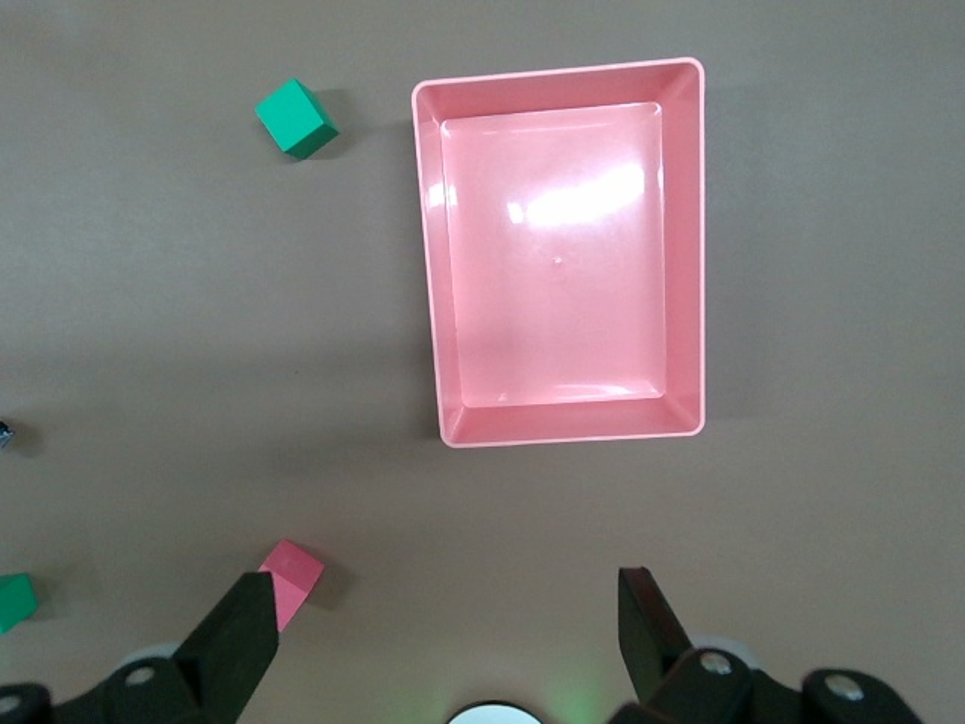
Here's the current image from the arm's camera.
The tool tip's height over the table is 0.466 m.
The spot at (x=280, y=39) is 0.000 m above the table.
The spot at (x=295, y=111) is 0.053 m above the table.
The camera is 0.612 m above the table.
